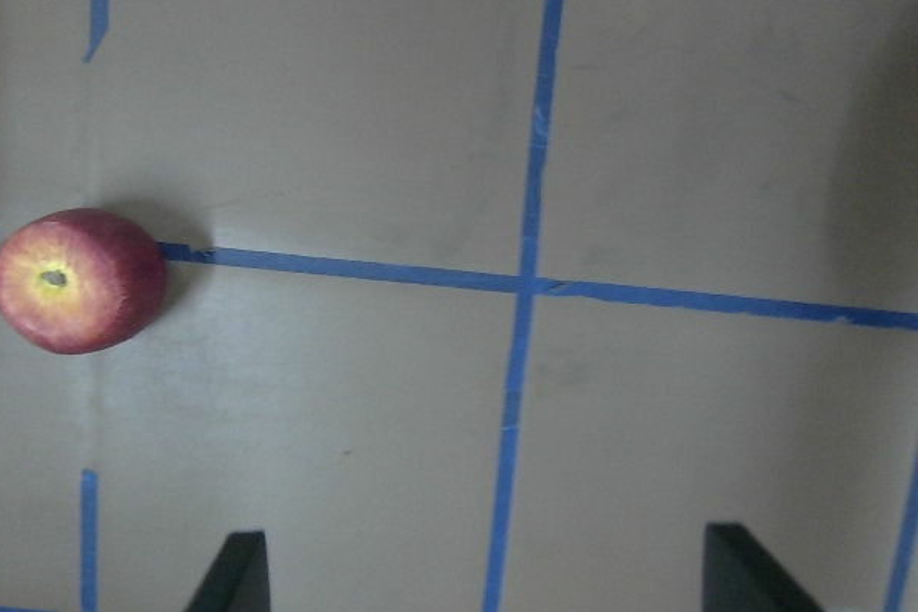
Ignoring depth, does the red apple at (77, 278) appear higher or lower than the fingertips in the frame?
The red apple at (77, 278) is higher in the frame.
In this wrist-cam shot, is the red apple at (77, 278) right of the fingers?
no
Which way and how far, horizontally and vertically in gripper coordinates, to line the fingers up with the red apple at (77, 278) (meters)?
Go 0.183 meters left and 0.040 meters up.
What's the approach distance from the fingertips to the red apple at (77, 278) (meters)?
Something like 0.193 meters.
